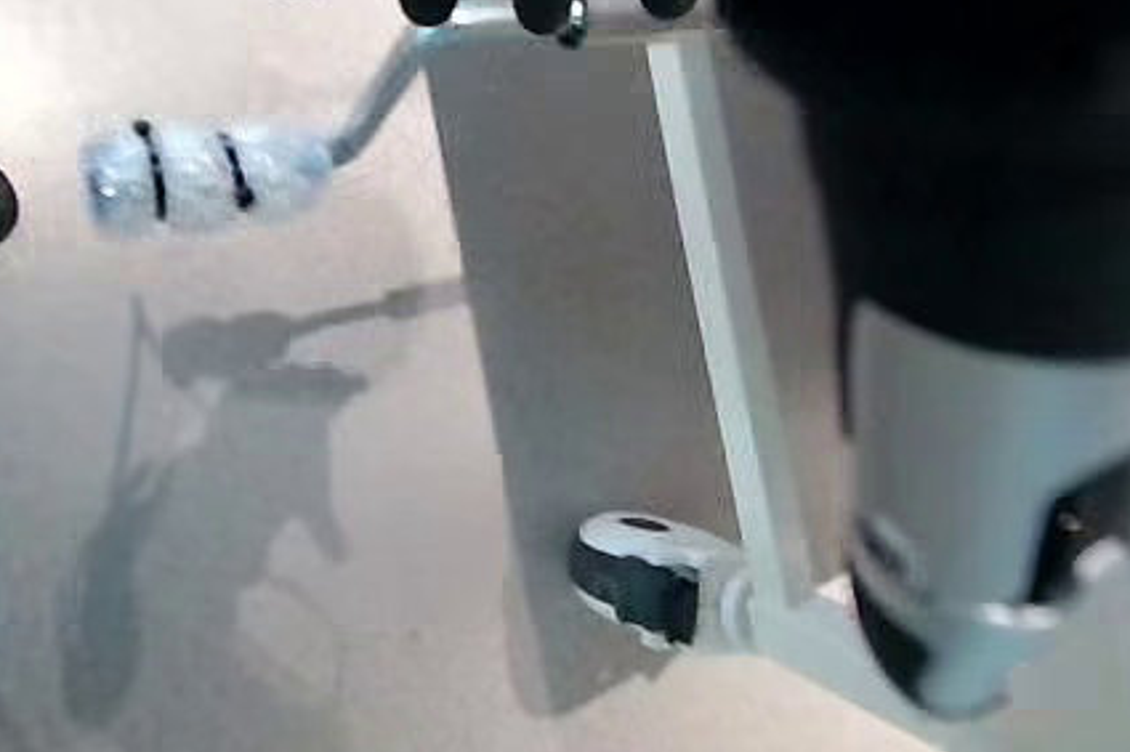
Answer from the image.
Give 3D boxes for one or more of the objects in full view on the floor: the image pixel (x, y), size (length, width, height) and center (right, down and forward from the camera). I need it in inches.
1. white caster wheel: [676, 585], [3.1, 3.1, 5.9], [2.1, 5.7, 25.5] in

